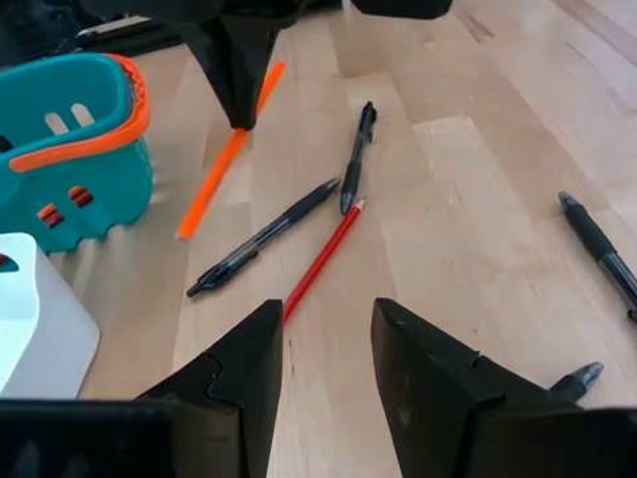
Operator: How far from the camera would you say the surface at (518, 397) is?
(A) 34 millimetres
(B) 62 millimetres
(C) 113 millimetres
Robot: B
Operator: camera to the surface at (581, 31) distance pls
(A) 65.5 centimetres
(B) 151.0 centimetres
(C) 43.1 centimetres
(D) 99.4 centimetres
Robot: C
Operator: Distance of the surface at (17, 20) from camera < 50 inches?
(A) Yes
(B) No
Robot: B
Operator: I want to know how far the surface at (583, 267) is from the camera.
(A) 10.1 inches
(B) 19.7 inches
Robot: A
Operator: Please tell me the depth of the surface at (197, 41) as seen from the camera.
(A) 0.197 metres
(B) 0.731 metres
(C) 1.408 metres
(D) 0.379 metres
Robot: A
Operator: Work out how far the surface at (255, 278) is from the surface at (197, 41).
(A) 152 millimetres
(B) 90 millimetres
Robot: A
